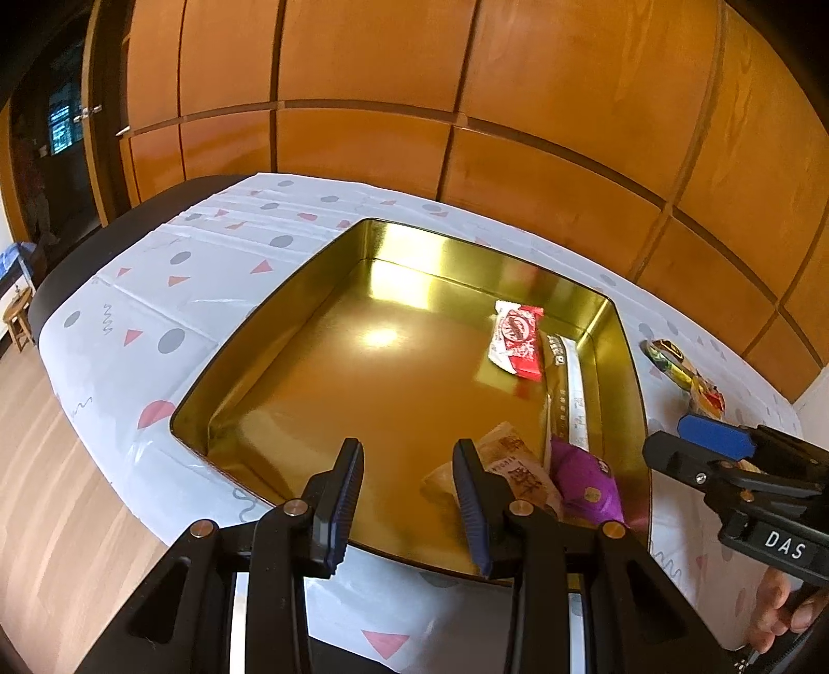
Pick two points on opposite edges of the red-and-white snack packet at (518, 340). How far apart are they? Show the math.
Physical size ~ 3.9 cm
Edge pixels: (492, 336), (537, 343)
Size in pixels = sqrt((537 - 492)**2 + (343 - 336)**2) = 46 px
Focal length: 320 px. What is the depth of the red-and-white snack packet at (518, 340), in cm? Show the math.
Distance from the camera = focal length * physical size / size in pixels = 320 * 3.9 / 46 = 27.1 cm
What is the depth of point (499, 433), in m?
0.20
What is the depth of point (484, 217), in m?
0.47
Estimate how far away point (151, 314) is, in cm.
25.0
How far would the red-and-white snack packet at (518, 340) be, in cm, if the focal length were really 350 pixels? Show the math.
Distance from the camera = focal length * physical size / size in pixels = 350 * 3.9 / 46 = 29.7 cm
